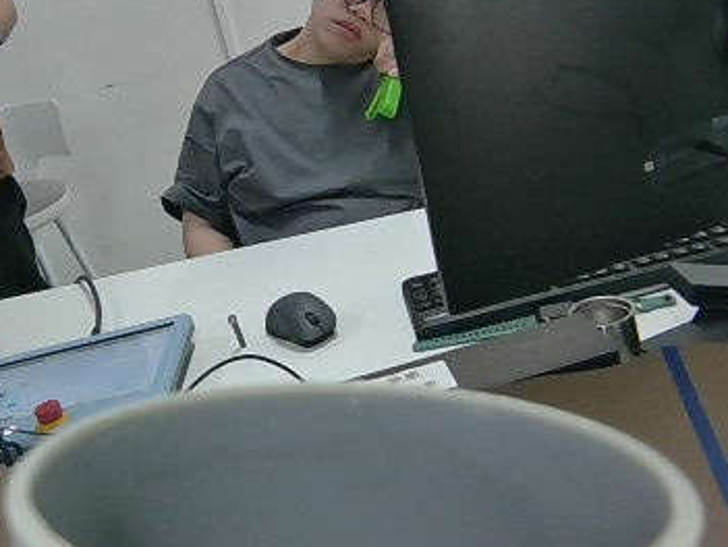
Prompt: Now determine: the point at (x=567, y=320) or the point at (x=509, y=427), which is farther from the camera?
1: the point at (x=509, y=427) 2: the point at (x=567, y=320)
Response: 2

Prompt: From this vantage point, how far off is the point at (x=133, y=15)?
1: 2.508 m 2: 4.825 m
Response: 1

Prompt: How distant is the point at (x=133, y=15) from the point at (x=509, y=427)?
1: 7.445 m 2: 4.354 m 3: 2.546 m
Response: 3

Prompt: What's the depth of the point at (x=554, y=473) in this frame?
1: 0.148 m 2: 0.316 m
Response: 1

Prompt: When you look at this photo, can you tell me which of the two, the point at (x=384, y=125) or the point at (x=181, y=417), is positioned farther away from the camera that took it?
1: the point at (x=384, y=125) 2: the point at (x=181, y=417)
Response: 1

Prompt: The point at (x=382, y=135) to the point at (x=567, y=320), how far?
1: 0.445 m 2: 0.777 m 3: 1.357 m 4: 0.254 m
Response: 2

